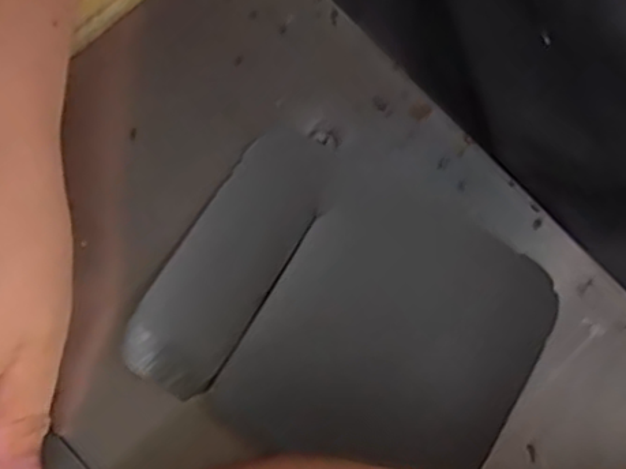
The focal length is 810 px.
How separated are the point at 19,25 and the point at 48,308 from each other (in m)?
0.091

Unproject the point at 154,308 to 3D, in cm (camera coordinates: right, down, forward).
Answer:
(-5.6, 2.6, 28.9)

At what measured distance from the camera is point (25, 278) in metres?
0.249

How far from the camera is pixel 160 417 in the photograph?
287 mm

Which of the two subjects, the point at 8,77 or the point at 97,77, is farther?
the point at 97,77

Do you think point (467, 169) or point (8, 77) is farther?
point (467, 169)

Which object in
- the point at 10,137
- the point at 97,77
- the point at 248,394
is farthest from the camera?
the point at 97,77

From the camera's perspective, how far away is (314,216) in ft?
0.979

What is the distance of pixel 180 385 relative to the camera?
0.943ft

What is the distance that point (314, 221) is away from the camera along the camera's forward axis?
0.298 m

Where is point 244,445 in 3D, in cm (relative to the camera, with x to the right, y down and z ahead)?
(-2.4, 7.3, 28.2)

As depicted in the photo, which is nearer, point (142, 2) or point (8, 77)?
point (8, 77)

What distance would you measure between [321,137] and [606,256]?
22.1 cm

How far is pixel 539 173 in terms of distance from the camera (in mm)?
471

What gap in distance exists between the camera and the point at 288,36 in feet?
1.042

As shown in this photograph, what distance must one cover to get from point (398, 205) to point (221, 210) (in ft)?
0.215

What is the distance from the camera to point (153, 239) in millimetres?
300

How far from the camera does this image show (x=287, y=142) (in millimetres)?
306

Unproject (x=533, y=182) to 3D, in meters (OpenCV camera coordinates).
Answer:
(0.130, -0.031, 0.475)

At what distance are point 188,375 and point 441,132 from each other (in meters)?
0.129

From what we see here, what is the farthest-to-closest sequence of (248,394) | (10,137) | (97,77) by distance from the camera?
(97,77) → (248,394) → (10,137)

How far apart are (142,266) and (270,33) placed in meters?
0.103
